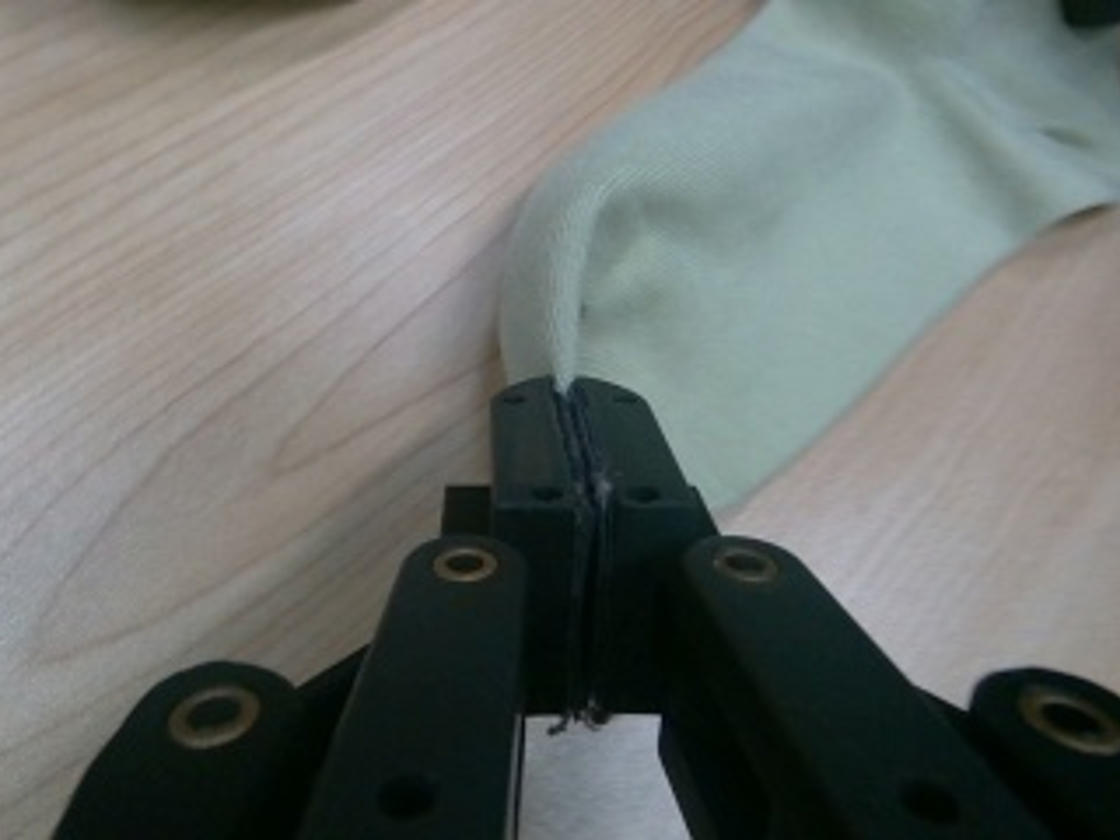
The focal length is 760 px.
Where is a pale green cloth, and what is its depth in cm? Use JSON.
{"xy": [750, 239], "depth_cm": 14.1}
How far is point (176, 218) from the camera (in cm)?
12.8
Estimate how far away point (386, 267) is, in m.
0.133
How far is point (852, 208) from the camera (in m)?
0.157
